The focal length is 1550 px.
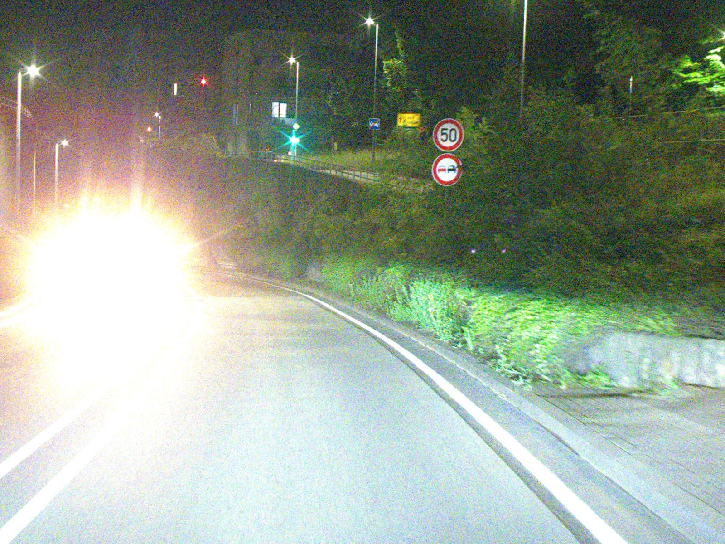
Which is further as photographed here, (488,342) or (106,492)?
(488,342)

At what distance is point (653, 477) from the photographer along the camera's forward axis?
925 cm

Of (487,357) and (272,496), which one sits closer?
(272,496)

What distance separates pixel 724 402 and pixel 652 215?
4.76 metres

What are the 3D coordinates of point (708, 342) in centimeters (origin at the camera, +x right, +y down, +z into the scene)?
(303, 61, 1364)

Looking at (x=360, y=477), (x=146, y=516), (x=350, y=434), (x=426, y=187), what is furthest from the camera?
(x=426, y=187)

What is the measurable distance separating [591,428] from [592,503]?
2.36m

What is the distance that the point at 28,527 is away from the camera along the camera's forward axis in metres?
8.23

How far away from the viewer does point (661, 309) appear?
1436cm

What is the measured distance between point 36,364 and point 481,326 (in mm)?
7231

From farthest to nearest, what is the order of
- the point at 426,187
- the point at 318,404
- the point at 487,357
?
1. the point at 426,187
2. the point at 487,357
3. the point at 318,404

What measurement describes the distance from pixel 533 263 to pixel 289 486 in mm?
8712

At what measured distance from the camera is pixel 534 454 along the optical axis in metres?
11.1

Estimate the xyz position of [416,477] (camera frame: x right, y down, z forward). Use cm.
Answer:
(35, 132, 1005)

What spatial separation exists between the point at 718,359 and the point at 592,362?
2.03 m

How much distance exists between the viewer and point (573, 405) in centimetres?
1316

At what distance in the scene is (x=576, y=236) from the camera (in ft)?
57.2

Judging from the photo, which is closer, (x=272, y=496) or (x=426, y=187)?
(x=272, y=496)

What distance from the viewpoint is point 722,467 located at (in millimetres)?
9415

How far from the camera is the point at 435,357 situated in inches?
799

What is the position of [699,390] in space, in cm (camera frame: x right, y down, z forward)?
(288, 100, 1327)

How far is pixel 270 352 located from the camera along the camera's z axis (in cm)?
2105

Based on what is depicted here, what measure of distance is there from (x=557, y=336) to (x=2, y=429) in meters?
5.97
